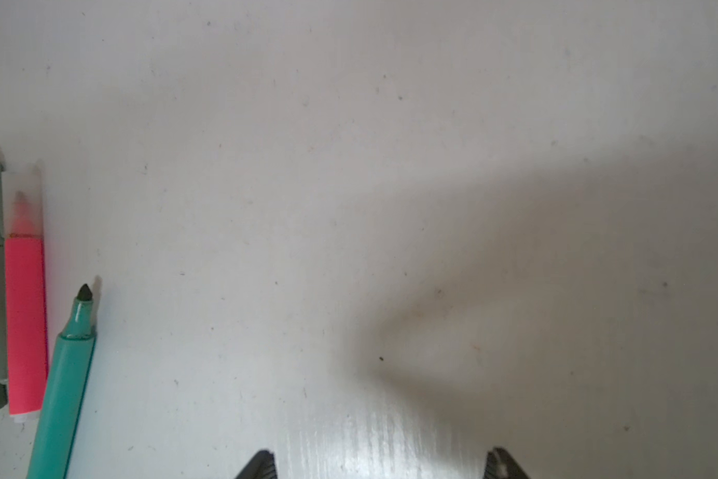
If the photo were mistakenly rotated 180 degrees and then flipped top-to-bottom, which side of centre would the green marker near (59, 409) be on, left or right?
right

To spot the green marker near (59, 409) near the end of an edge-to-edge sweep of the photo, should the sweep begin at the right or left edge?
right

If a gradient fades the image to black at its top edge, which of the green marker near (59, 409) or the pink marker near (27, 314) would be dimmed more?
the pink marker

